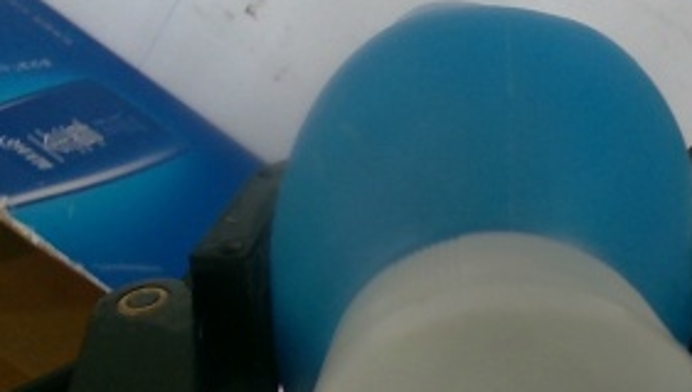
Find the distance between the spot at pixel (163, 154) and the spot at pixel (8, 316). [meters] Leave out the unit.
0.111
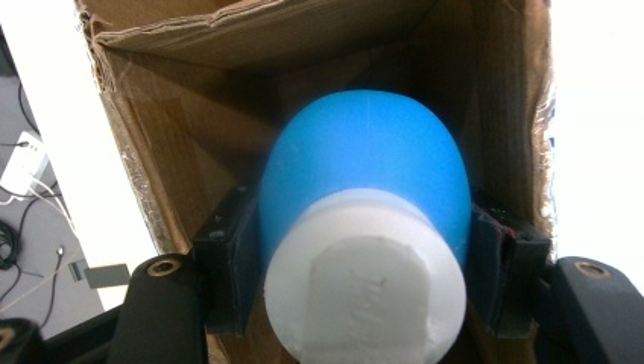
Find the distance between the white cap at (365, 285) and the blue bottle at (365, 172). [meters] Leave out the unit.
0.025
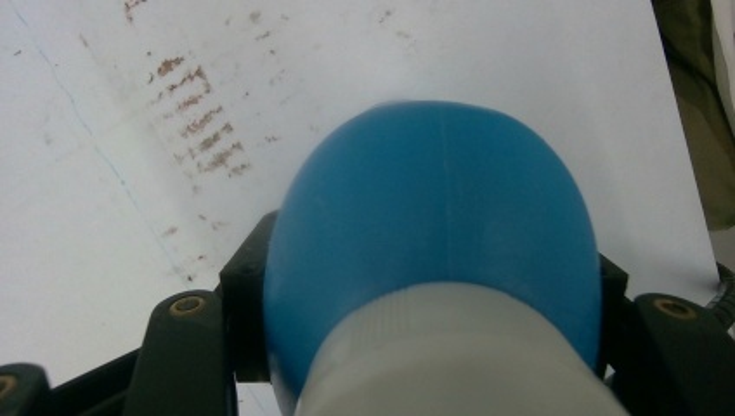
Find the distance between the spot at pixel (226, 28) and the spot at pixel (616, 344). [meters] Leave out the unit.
0.218
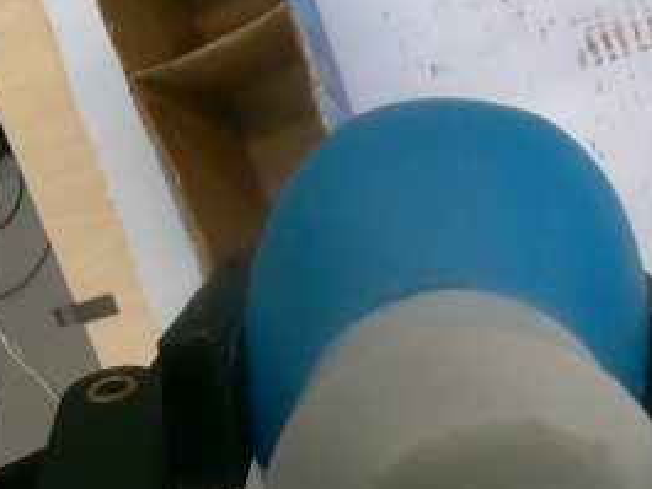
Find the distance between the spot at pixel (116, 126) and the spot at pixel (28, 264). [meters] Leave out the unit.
0.940
